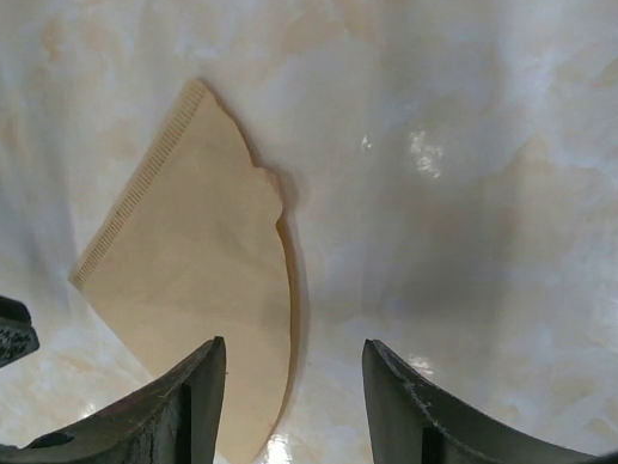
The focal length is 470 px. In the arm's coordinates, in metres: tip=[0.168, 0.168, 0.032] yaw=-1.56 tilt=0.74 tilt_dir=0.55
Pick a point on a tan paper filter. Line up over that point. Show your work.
Tan paper filter: at (182, 268)
Spot straight below the gripper: (321, 326)
Gap right in the image ≈ -0.060 m
Gap up in the image ≈ 0.016 m
Image right, in the arm's axes = (cos(yaw), sin(yaw)) = (cos(-1.56), sin(-1.56)) = (0.011, -1.000)
Image up, in the arm's axes = (-sin(yaw), cos(yaw)) = (1.000, 0.011)
Move = gap right × image right + gap up × image up = -0.060 × (0.011, -1.000) + 0.016 × (1.000, 0.011) = (0.015, 0.060) m
Goal = tip + move = (0.168, 0.168) + (0.015, 0.060) = (0.183, 0.228) m
Distance to move = √(0.015² + 0.060²) = 0.062 m
Lined up before the move (within 0.02 m)? 0.062 ≥ 0.02, so no
